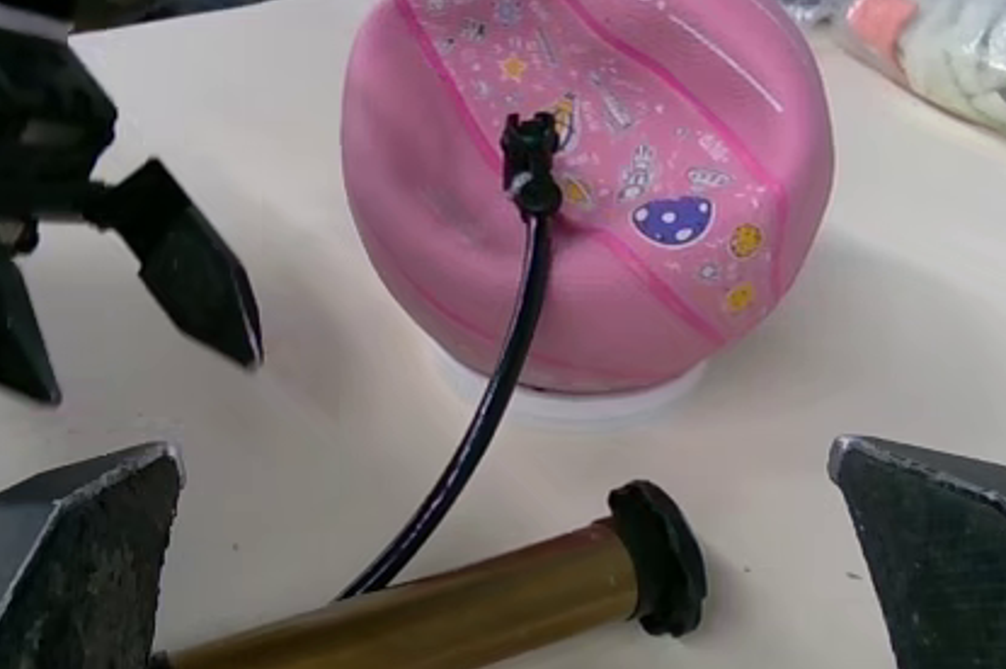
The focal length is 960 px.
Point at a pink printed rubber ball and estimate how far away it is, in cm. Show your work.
Position in the image: (590, 153)
Opposite edges: (362, 238), (822, 85)
Span in pixels = sqrt((822 - 362)**2 + (238 - 85)**2) = 485 px
Physical span ~ 15.0 cm
Depth = focal length * physical span / span in pixels = 960 * 15.0 / 485 = 29.7 cm
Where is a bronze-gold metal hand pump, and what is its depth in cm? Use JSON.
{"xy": [403, 638], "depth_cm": 23.8}
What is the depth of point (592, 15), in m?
0.31
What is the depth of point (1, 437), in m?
0.35
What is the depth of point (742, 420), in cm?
34.9
